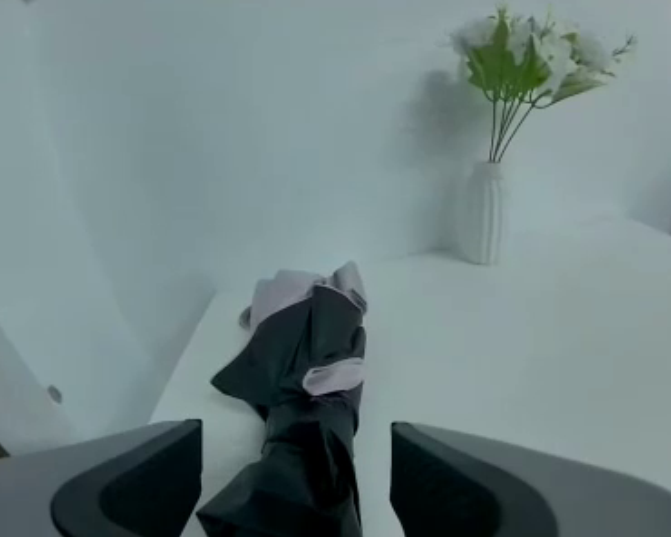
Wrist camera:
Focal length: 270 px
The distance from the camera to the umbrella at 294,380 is 139 millimetres.
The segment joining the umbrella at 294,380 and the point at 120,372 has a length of 402 millimetres.
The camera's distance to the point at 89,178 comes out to 294 millimetres.
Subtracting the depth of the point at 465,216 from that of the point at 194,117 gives -56 millimetres.
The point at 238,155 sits 321 millimetres from the camera.
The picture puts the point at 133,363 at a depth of 382 millimetres.
